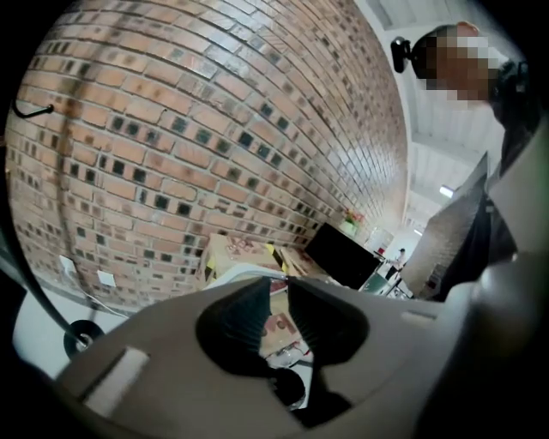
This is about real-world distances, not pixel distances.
Compute the norm of the vector from the point at (212, 202) to the point at (243, 173). A rough figure will do. Don't use digits. -> fifteen centimetres
checking depth order, the point at (314, 195) or the point at (238, 173) nearer the camera? -> the point at (238, 173)
Need depth of the point at (212, 202) from the camera. A rough figure will do. Don't use digits. -> forty-three centimetres
What's the distance to the point at (334, 228) from the camera position? A rough figure will do. Don't use digits. -> seventy-five centimetres
For this image, determine the depth of the point at (376, 123). A rough figure will do. Don't use digits. -> sixty-three centimetres
The point at (312, 146) vs the point at (243, 173), which is nearer the lens? -> the point at (243, 173)
what is distance between the point at (334, 228) and the point at (312, 146)
A rough figure will do. Don't use digits. -> forty-nine centimetres
